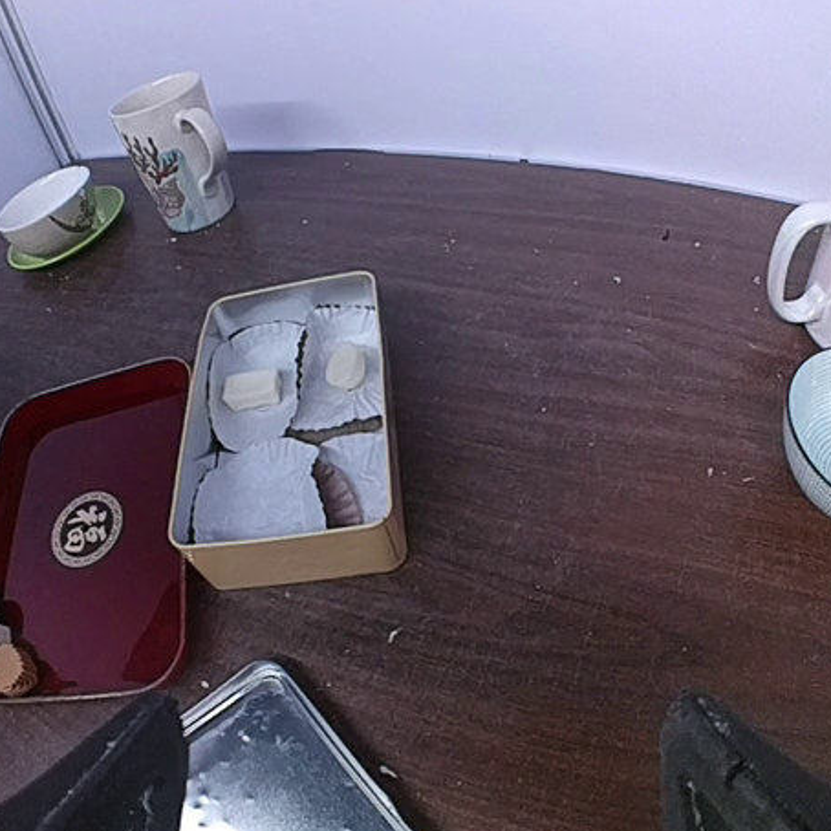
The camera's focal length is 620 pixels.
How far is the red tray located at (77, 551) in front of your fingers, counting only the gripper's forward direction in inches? 8.4
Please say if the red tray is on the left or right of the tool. left
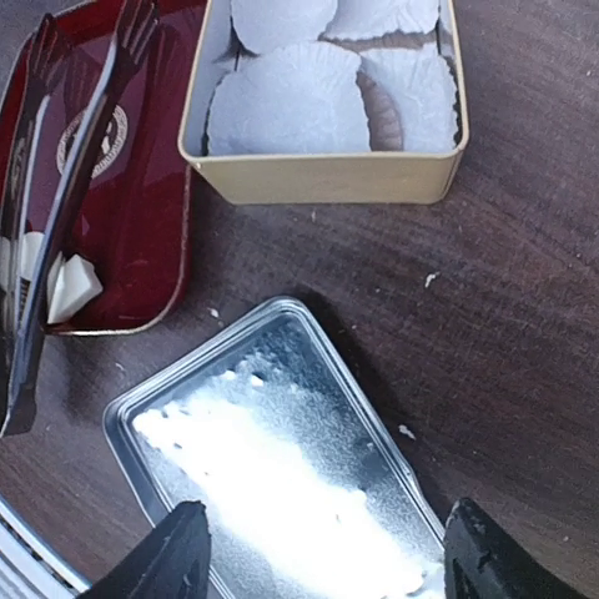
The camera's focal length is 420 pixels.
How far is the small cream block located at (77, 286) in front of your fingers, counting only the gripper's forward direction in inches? 4.5
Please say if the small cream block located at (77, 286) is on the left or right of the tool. left
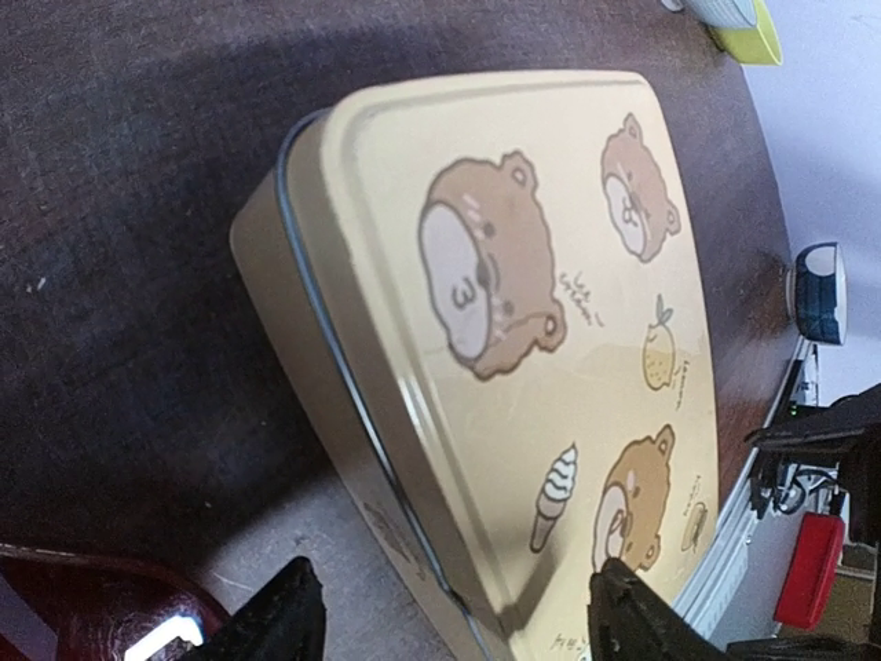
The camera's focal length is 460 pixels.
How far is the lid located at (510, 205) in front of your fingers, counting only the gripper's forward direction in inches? 0.8
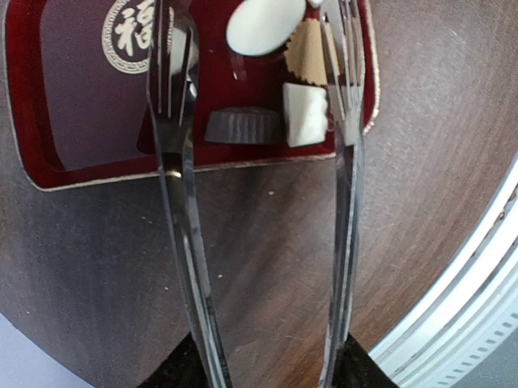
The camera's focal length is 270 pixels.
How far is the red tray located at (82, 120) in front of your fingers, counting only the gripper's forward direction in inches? 3.7
